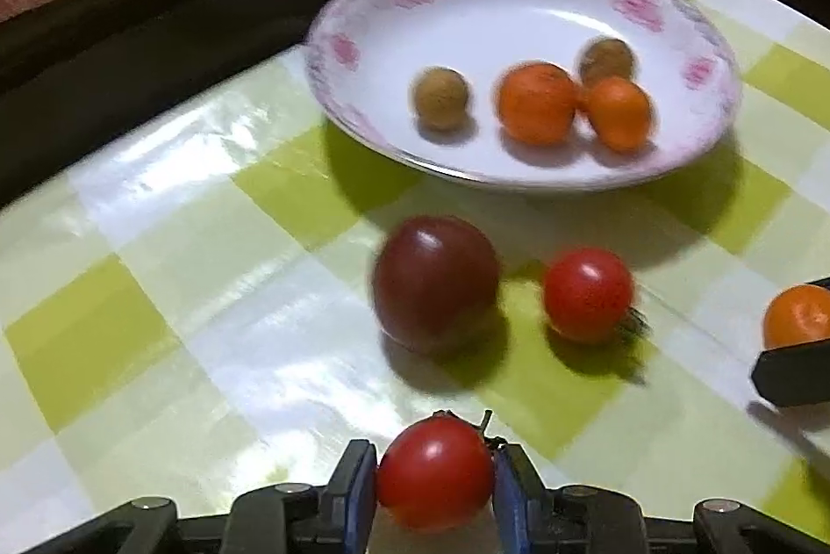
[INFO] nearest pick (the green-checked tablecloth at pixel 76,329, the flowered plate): the green-checked tablecloth
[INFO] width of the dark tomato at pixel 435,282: 0.039 meters
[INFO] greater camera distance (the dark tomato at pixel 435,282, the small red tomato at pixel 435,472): the dark tomato
